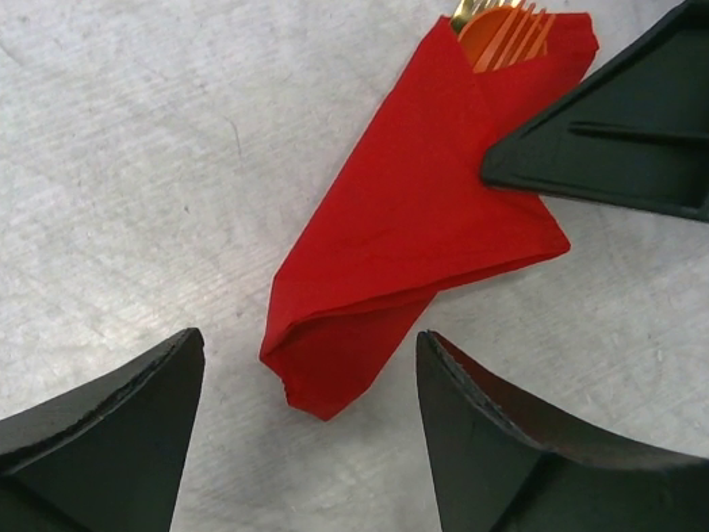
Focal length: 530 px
Along the viewing direction, how far away is the surface at <451, 15>?
0.248 meters

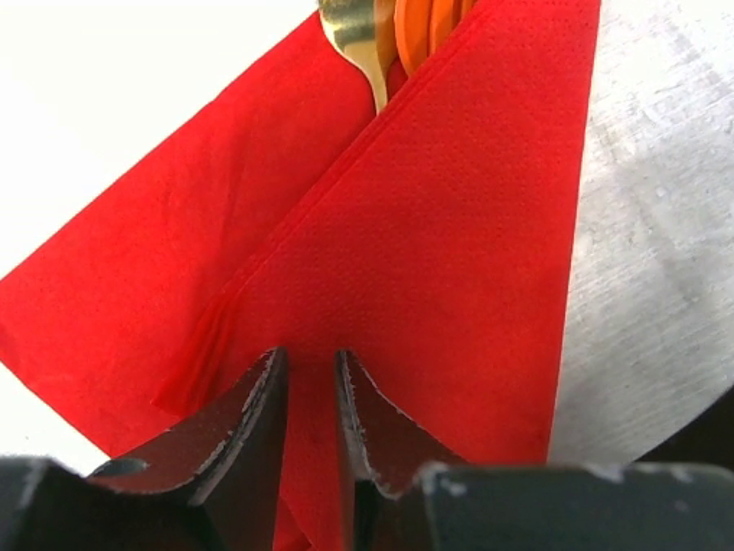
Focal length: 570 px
Along the viewing direction, how far away is the surface at <316, 452>?
0.149 meters

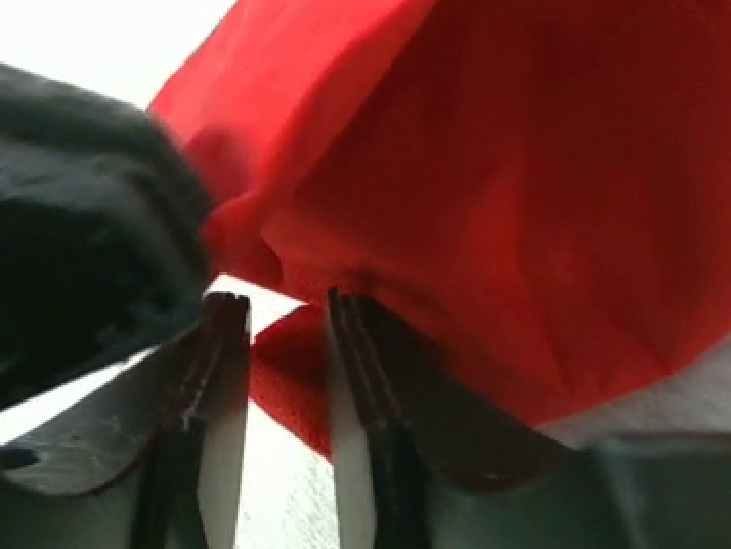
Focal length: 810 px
Along the viewing direction, how far away is the surface at <449, 304>?
0.122 meters

